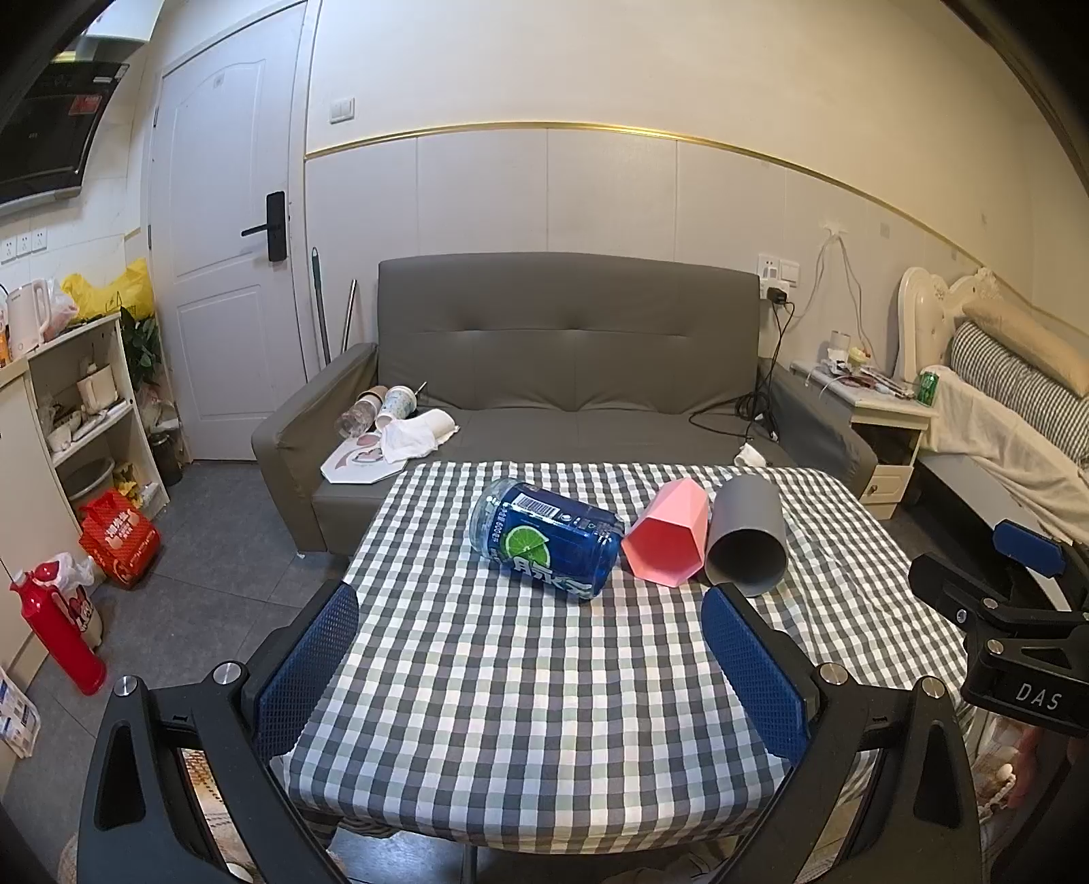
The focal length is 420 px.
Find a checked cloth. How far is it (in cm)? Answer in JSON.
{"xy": [493, 710], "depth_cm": 22.8}
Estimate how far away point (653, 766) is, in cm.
18.9
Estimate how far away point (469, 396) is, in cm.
118.9
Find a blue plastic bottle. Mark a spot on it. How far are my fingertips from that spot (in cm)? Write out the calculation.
Where the fingertips would meet: pixel (528, 574), depth ≈ 13.1 cm
Blue plastic bottle: pixel (561, 541), depth ≈ 29.5 cm
Ahead = object depth − fingertip depth = 29.5 − 13.1 = 16.4 cm
Right of the fingertips ≈ 2.3 cm
Down from the fingertips ≈ 2.0 cm
Distance = √(ahead² + right² + down²) = √(16.4² + 2.3² + 2.0²) = 16.7 cm
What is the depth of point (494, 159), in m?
0.995
